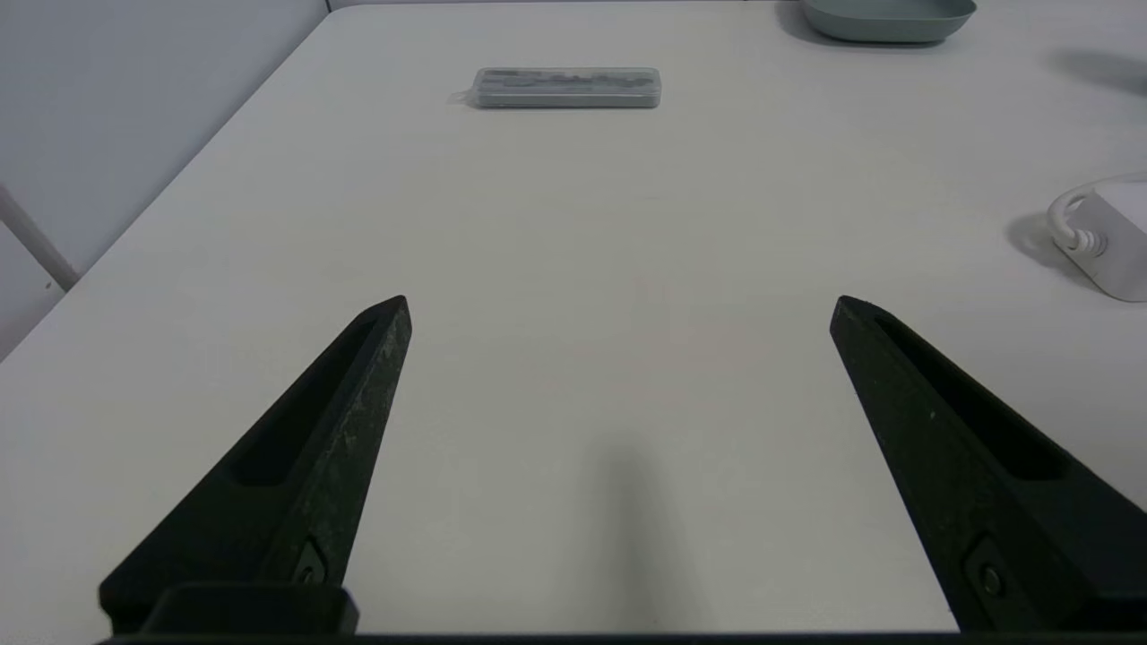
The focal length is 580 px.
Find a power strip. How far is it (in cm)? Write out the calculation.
Position in the image: (1116, 243)
Endpoints: (1096, 181), (1096, 287)
Size in the image = 287 - 181 = 106 px
Real size ~ 4.9 cm
Depth = focal length * real size / size in the image = 580 * 4.9 / 106 = 26.8 cm
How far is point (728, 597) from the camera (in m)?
0.17
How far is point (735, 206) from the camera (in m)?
0.31
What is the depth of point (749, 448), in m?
0.20
